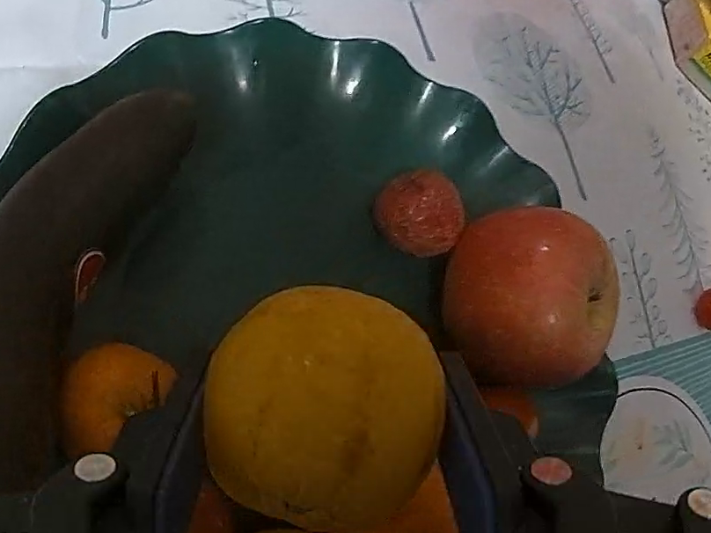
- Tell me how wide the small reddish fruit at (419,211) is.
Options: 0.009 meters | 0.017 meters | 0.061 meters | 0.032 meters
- 0.032 meters
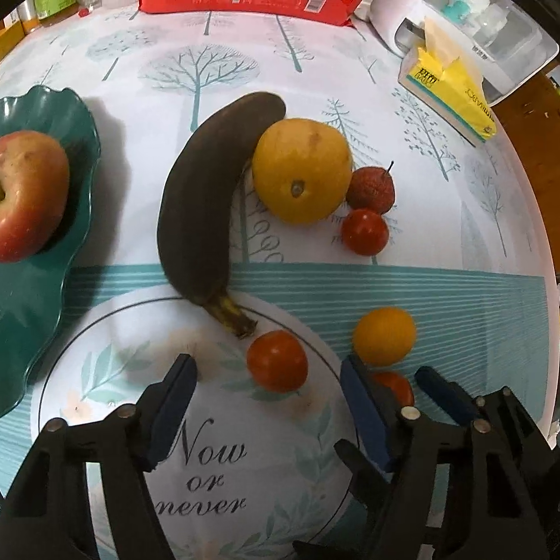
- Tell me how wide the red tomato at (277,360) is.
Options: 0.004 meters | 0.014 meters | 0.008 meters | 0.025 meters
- 0.025 meters
